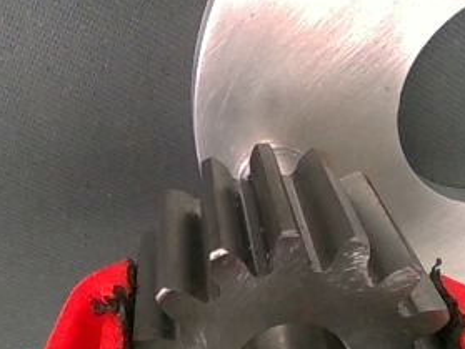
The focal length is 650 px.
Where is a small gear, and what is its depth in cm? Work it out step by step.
Pixel: (290, 311)
Edge pixels: (138, 294), (432, 334)
Size in pixels = sqrt((432 - 138)^2 + (334 - 294)^2) = 297 px
Actual size: about 3.8 cm
Depth = focal length * actual size / size in pixels = 650 * 3.8 / 297 = 8.3 cm
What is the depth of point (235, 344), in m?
0.081
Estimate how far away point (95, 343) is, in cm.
8.1
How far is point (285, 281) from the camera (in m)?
0.078
